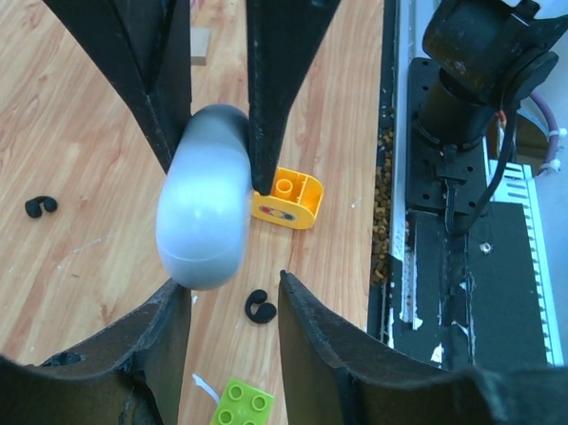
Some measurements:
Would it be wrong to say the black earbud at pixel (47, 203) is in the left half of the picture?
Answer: no
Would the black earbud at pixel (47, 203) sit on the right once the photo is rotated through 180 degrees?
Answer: yes
